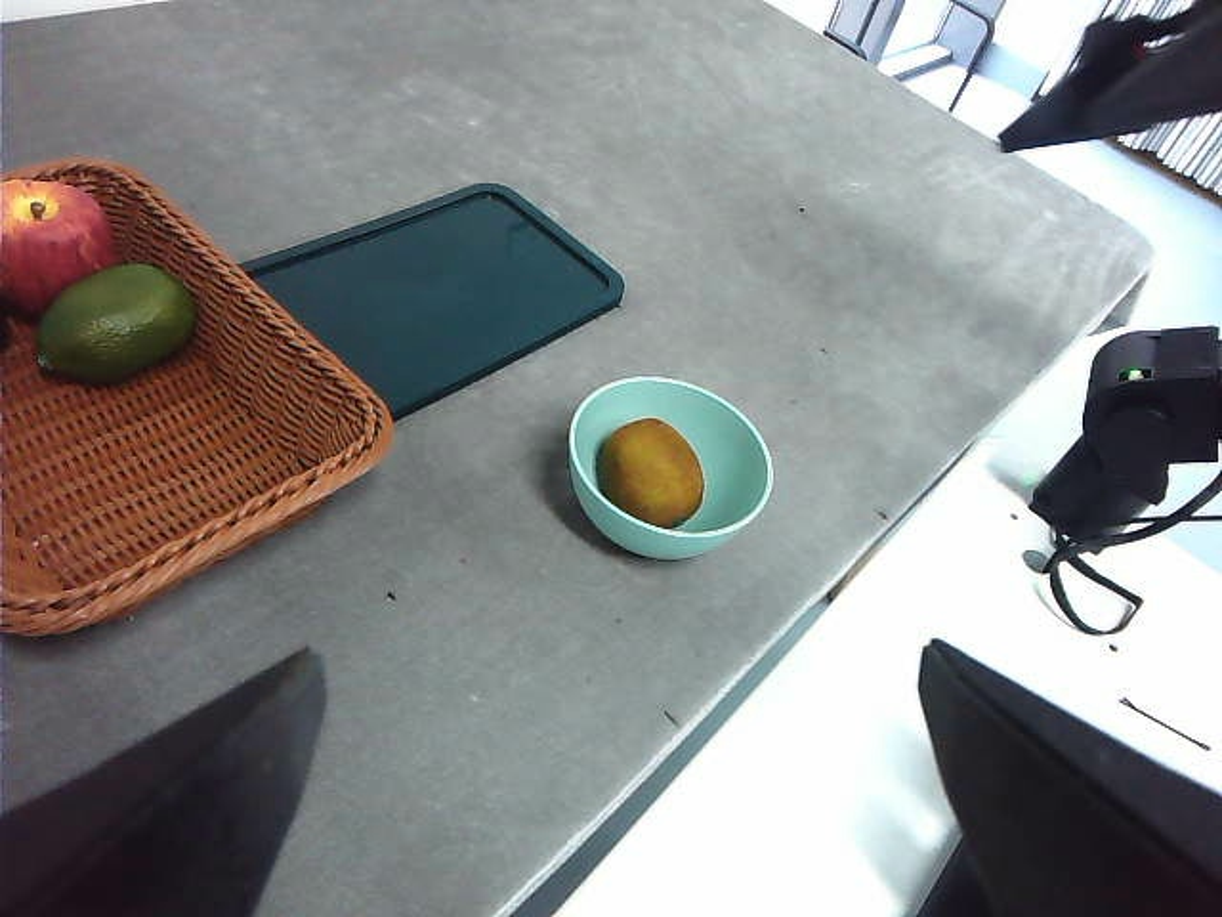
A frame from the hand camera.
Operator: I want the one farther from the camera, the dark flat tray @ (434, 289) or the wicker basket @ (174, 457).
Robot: the dark flat tray
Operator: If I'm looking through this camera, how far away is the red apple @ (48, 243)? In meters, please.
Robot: 0.46 m
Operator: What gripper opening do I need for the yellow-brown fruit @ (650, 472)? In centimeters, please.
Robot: 7 cm
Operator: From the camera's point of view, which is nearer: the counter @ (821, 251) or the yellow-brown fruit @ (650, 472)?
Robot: the yellow-brown fruit
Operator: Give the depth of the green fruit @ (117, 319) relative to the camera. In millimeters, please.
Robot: 459 mm
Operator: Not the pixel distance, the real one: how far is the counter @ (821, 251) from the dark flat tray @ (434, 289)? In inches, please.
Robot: 14 in
